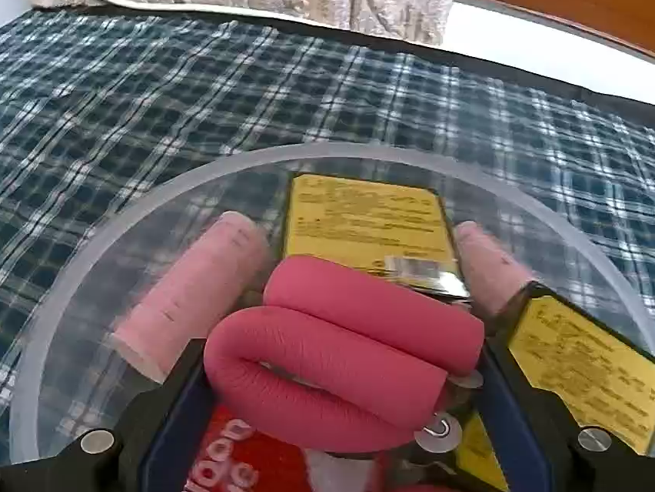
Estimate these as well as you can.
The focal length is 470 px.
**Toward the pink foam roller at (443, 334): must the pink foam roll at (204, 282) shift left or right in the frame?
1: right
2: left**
1

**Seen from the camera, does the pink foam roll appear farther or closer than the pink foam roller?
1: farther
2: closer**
1

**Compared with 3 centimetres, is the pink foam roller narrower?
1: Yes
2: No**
1

